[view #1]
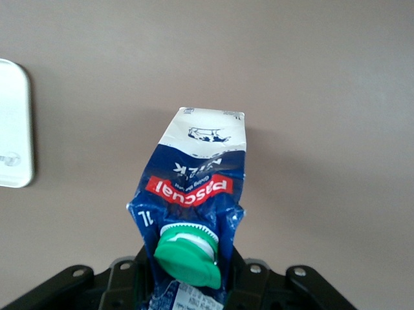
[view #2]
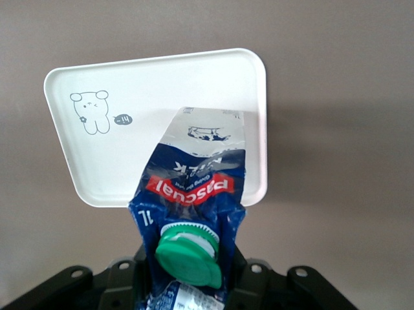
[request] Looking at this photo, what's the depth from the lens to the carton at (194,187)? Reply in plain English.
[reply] Looks like 14.1 cm.
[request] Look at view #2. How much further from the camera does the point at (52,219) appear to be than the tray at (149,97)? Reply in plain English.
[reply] 10.7 cm farther.
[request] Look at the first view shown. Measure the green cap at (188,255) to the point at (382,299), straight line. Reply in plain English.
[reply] Best guess: 55.4 cm.
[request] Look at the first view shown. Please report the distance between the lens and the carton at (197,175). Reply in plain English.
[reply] Roughly 14.3 cm from the viewpoint.
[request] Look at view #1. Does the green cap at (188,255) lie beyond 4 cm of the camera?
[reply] Yes.
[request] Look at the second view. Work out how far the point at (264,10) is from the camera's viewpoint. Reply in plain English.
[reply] 29.2 cm or so.
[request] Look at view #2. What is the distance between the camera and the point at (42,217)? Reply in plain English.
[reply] 45.6 cm, roughly.
